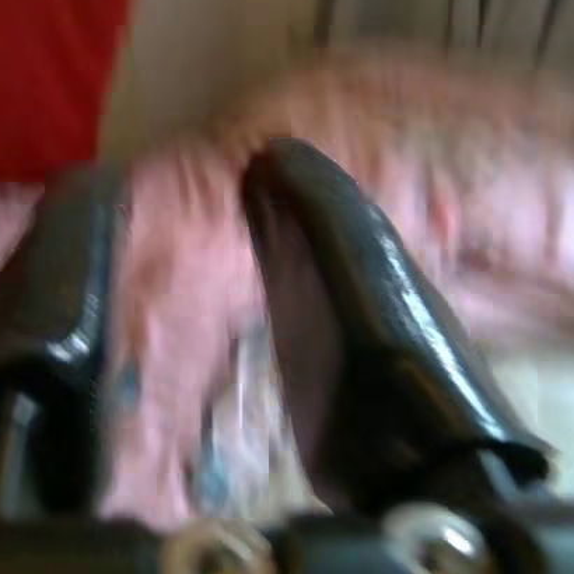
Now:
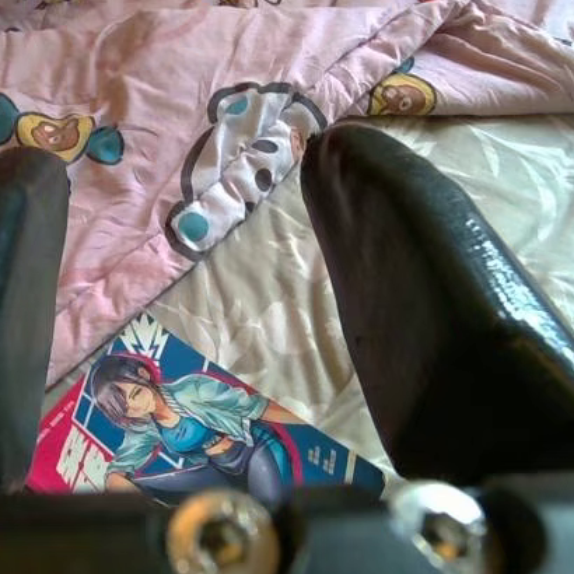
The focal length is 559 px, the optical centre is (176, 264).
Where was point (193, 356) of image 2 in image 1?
out of view
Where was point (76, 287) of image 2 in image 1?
hidden
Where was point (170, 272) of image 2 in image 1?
hidden
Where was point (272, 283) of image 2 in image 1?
hidden
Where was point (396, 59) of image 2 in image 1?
hidden
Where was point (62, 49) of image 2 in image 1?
hidden
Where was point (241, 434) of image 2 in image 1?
out of view
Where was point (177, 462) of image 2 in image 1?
out of view
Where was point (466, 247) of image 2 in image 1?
on the gripper
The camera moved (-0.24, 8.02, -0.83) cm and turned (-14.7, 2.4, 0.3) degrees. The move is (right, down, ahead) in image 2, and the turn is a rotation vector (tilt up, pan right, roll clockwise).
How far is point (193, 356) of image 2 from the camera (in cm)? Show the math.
In image 1: out of view, so can't triangulate
Depth by eye ~ 41.0 cm
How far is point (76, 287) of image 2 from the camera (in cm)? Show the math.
In image 1: hidden, so can't triangulate
Depth by eye ~ 43.6 cm
